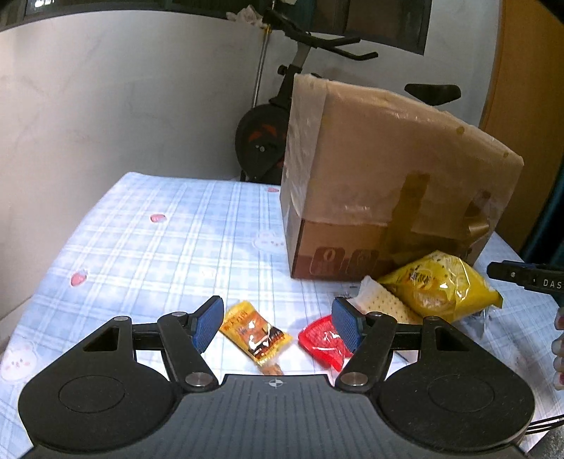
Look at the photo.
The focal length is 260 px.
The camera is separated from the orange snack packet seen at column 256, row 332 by 9.6 in.
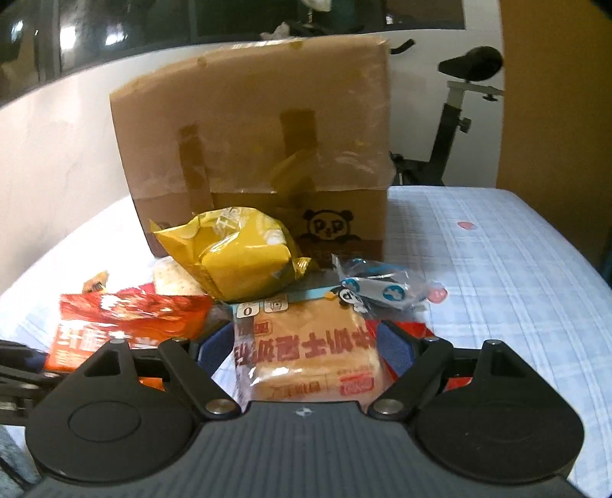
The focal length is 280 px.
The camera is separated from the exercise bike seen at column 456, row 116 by 31.2 in.
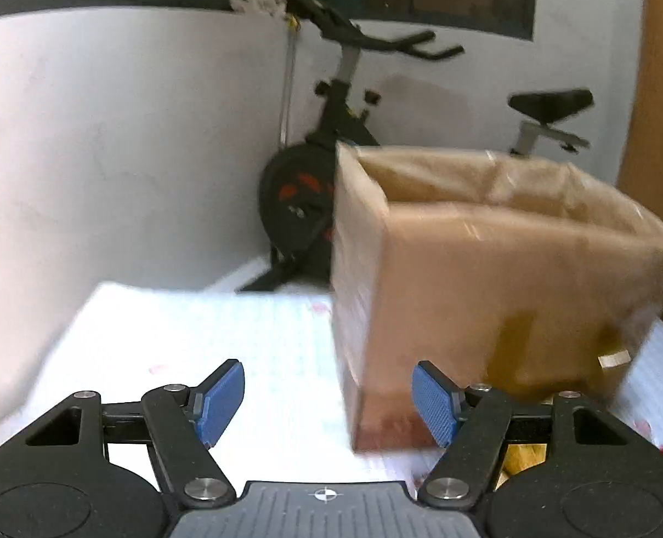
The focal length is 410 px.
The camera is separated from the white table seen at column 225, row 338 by 18.9 in.
